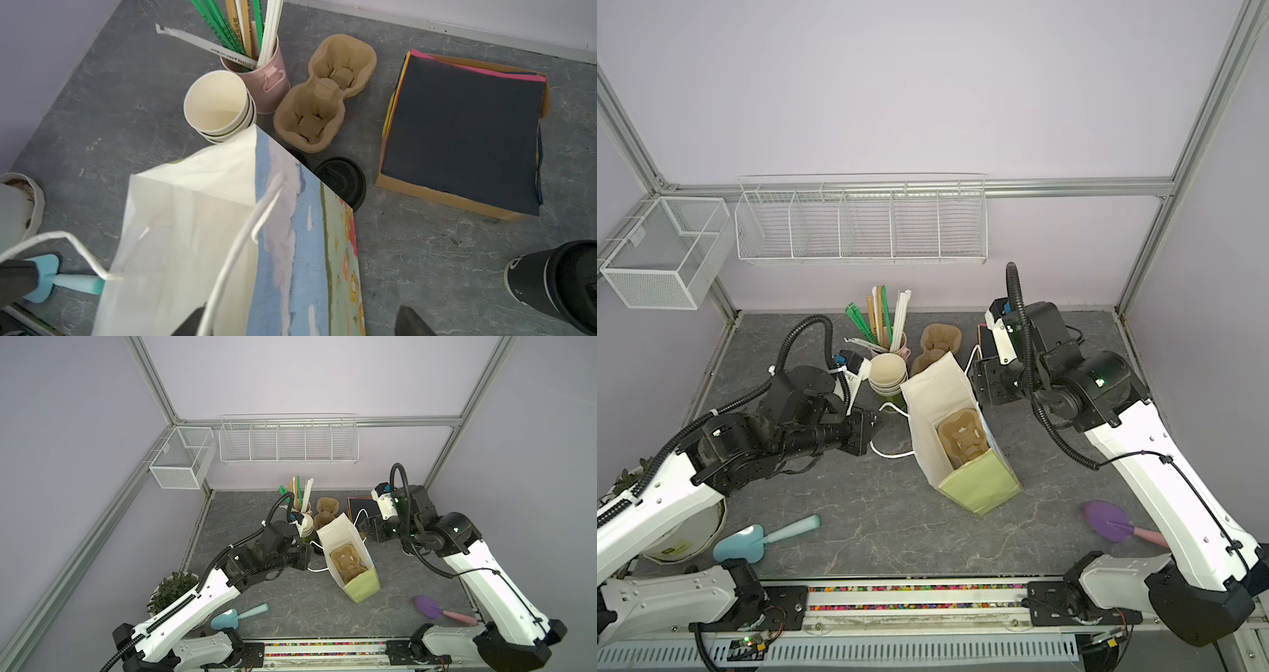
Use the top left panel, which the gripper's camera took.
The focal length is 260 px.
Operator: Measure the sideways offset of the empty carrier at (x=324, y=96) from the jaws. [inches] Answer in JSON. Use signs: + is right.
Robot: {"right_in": 1.6}
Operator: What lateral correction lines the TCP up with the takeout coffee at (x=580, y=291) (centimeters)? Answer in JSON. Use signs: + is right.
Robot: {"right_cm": 26.9}
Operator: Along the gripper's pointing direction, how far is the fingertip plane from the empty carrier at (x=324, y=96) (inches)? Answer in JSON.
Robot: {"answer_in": 14.9}
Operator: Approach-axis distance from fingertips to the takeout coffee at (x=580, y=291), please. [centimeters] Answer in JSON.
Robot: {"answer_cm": 11.3}
